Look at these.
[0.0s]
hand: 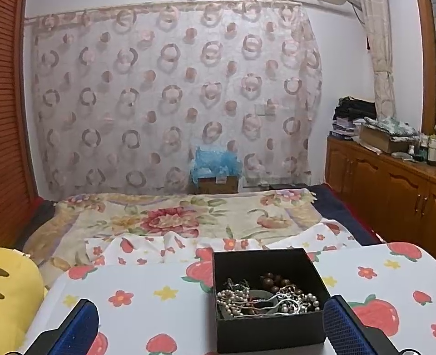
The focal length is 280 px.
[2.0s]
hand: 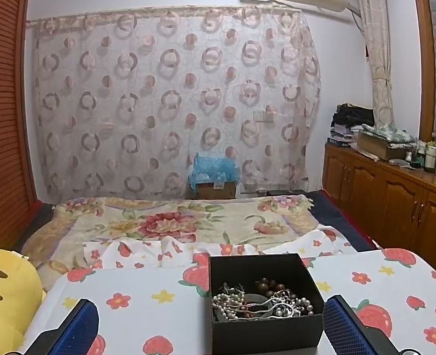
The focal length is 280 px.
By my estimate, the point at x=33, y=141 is 6 feet from the camera.
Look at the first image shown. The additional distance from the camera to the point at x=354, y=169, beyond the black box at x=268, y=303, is 5 feet.
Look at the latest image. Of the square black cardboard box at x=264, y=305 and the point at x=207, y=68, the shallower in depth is the square black cardboard box at x=264, y=305.
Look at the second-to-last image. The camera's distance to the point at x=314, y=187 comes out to 5 feet.
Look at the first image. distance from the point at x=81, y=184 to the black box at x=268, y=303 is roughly 7 feet
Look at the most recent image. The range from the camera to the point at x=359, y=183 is 6 feet.
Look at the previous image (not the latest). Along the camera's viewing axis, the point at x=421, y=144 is 5 feet out.
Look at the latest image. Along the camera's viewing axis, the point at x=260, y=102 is 7 feet out.
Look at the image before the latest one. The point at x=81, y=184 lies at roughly 7 feet from the camera.
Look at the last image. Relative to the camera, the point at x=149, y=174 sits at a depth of 7 feet.
